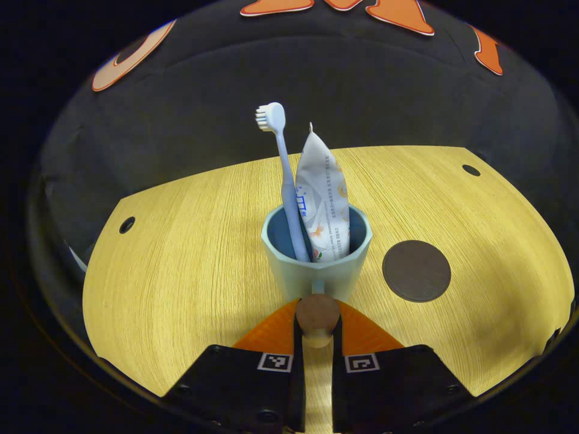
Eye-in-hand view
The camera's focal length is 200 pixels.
Q: Would point 349,313 be farther from the viewpoint than point 193,126? Reply YES or NO.
A: NO.
Q: Would point 354,173 be farther from the viewpoint than point 424,252? Reply YES or NO.
A: YES.
Q: Would point 189,328 be farther from the viewpoint than point 166,301? Reply YES or NO.
A: NO.
Q: What distance separates point 189,328 from point 349,313?
A: 23.9 cm.
